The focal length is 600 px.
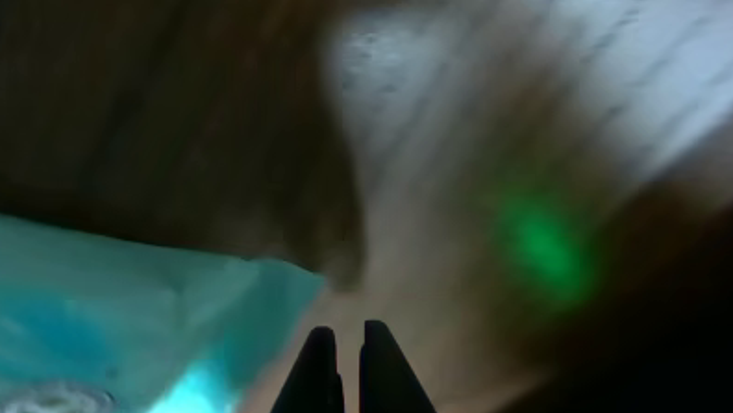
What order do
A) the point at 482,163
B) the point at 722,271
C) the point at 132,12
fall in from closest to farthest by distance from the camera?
the point at 132,12 < the point at 482,163 < the point at 722,271

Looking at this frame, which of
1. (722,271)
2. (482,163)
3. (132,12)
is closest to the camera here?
(132,12)

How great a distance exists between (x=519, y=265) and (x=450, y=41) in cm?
4.9

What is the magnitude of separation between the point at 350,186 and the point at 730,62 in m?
0.056

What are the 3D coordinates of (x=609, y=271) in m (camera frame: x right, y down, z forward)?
(0.045, 0.012, 0.114)

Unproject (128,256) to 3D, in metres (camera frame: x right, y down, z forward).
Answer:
(-0.035, 0.007, 0.088)

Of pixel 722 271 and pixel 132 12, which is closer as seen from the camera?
pixel 132 12

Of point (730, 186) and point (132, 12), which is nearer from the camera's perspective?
point (132, 12)

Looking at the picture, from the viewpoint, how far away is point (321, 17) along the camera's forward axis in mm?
70

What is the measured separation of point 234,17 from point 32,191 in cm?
3.9

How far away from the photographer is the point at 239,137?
0.262 feet

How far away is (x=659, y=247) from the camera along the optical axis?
0.366 feet

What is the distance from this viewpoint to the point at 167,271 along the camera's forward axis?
91 millimetres

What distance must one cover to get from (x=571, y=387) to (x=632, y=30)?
0.305ft

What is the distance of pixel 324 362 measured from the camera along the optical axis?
0.081m

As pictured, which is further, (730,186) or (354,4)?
(730,186)

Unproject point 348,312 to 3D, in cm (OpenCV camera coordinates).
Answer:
(-0.3, 1.9, 11.0)

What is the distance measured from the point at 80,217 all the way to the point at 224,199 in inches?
0.83

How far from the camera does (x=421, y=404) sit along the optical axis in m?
0.070

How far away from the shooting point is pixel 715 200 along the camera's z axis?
4.13 inches

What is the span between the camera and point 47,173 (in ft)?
0.258

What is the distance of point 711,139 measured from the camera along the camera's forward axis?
9.5cm

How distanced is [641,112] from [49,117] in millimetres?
81
